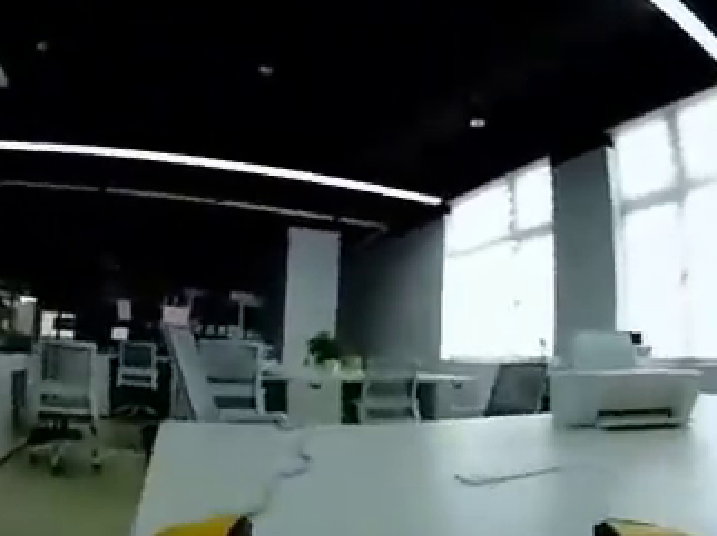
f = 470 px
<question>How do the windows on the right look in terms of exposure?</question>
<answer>They are overexposed, appearing as bright white areas with little detail outside.</answer>
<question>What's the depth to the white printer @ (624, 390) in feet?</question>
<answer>Around 3.5 ft.</answer>
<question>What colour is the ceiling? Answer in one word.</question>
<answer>Black</answer>
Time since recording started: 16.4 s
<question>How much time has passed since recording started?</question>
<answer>16.4 seconds have passed since recording started.</answer>
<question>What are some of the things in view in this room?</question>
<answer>There are desks, office chairs, a printer, a green plant, large windows and ceiling lights.</answer>
